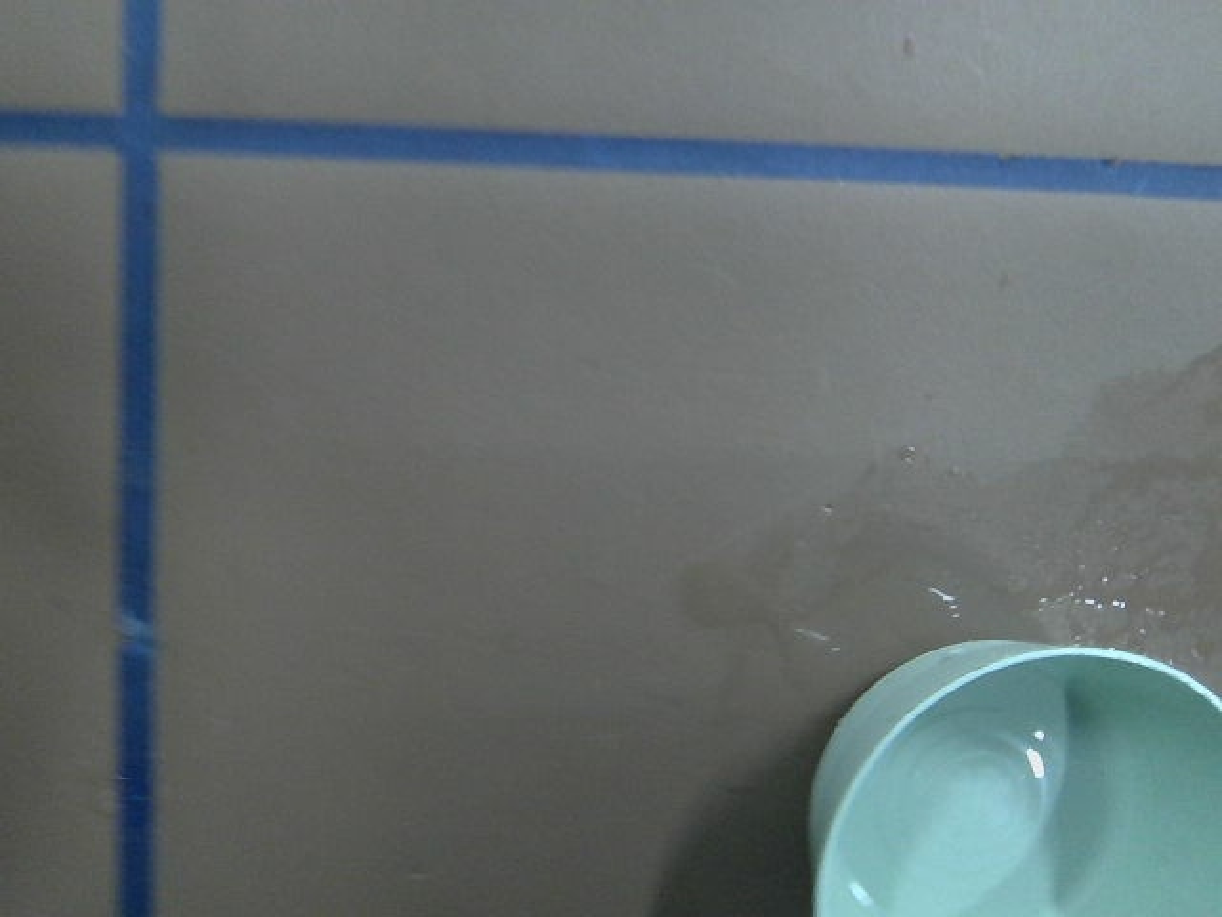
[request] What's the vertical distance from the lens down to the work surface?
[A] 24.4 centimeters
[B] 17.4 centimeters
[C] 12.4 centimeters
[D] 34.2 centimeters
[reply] A
